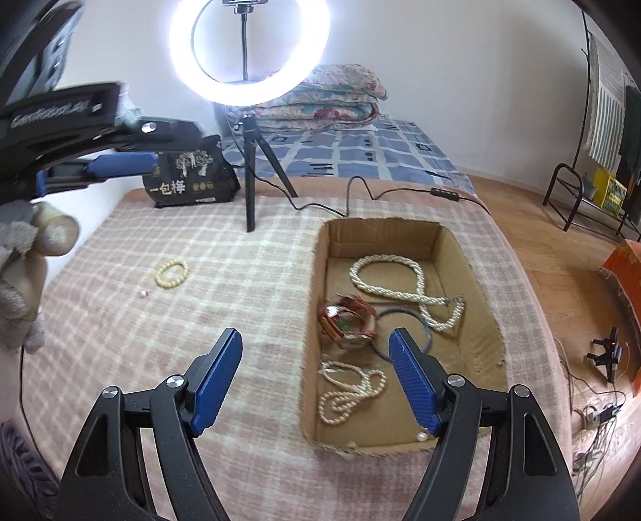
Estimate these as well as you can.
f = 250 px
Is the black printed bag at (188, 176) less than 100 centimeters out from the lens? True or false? true
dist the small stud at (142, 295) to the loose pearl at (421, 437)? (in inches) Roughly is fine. The direct distance between the small stud at (142, 295) and the loose pearl at (421, 437) works out to 16 inches.
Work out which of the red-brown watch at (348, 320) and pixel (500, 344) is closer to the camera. Of pixel (500, 344) and the red-brown watch at (348, 320), the one nearer the lens is pixel (500, 344).
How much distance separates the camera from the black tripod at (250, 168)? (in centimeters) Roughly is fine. The camera sees the black tripod at (250, 168) at a depth of 38 centimeters.
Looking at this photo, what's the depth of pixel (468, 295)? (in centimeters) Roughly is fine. In this image, the depth of pixel (468, 295) is roughly 23 centimeters.
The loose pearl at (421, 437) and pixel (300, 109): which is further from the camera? Of the two, the loose pearl at (421, 437) and pixel (300, 109), the farther is pixel (300, 109).
